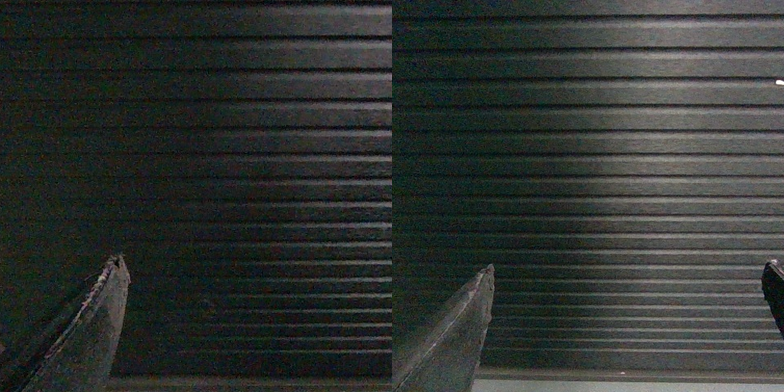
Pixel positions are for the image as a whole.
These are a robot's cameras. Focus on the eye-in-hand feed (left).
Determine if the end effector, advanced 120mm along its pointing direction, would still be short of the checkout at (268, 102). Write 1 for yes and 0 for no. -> 1
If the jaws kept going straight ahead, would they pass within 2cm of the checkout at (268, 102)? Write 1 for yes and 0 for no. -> 0
